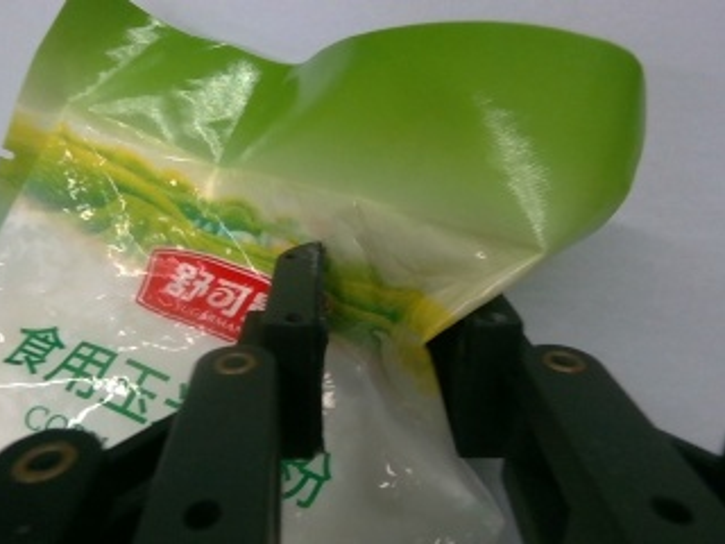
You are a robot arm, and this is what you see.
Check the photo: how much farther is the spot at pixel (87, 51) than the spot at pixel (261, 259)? approx. 3.1 cm
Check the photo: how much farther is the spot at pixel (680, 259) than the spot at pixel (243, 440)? approx. 4.4 cm
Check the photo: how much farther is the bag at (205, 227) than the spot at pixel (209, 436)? approx. 5.4 cm
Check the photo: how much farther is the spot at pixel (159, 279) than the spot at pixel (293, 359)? approx. 3.5 cm
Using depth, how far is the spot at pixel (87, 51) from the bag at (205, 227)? approx. 7.2 cm
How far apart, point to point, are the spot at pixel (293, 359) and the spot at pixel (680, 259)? approx. 8.2 cm
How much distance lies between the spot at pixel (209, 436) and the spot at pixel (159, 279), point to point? approx. 6.1 cm
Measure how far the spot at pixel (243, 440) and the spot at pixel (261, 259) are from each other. approx. 5.4 cm
